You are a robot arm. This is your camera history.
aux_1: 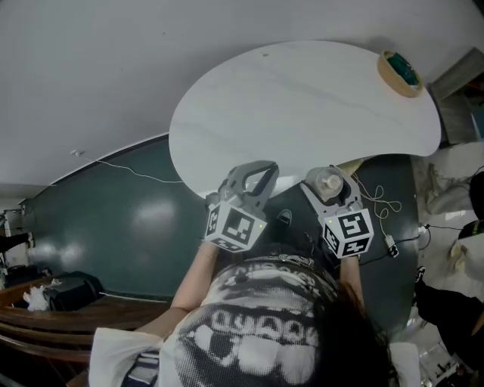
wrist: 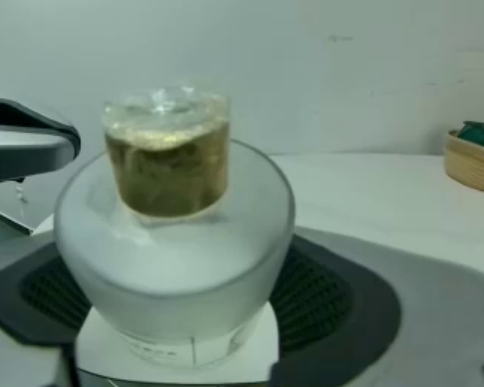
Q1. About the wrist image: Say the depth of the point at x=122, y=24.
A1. approximately 53.1 cm

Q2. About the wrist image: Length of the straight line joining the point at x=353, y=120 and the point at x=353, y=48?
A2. approximately 19.6 cm

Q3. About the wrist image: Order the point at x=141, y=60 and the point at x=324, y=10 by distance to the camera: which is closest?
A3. the point at x=324, y=10

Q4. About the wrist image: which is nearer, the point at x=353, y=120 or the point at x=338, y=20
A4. the point at x=338, y=20

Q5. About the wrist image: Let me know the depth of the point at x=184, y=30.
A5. approximately 53.2 cm

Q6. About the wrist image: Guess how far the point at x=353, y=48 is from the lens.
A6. approximately 51.8 cm

